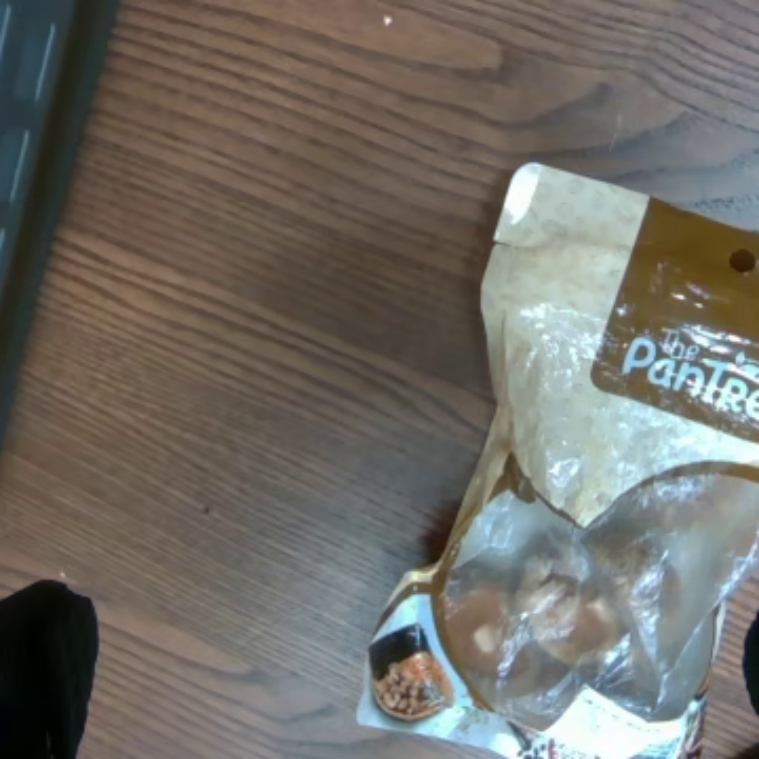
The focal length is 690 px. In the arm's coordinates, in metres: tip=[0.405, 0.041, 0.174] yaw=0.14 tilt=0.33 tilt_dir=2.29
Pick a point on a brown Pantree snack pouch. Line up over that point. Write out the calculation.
Brown Pantree snack pouch: pixel (722, 367)
Spot straight below the gripper: (493, 399)
Gap right in the picture ≈ 0.072 m
Gap up in the picture ≈ 0.017 m
Picture right, in the arm's axes = (cos(yaw), sin(yaw)) = (cos(0.14), sin(0.14)) = (0.990, 0.140)
Picture up, in the arm's axes = (-sin(yaw), cos(yaw)) = (-0.140, 0.990)
Move = gap right × picture right + gap up × picture up = 0.072 × (0.990, 0.140) + 0.017 × (-0.140, 0.990) = (0.069, 0.027) m
Target = tip + move = (0.405, 0.041) + (0.069, 0.027) = (0.474, 0.068) m
Length of the move = √(0.069² + 0.027²) = 0.074 m
Lined up already (within 0.02 m)? 0.074 ≥ 0.02, so no
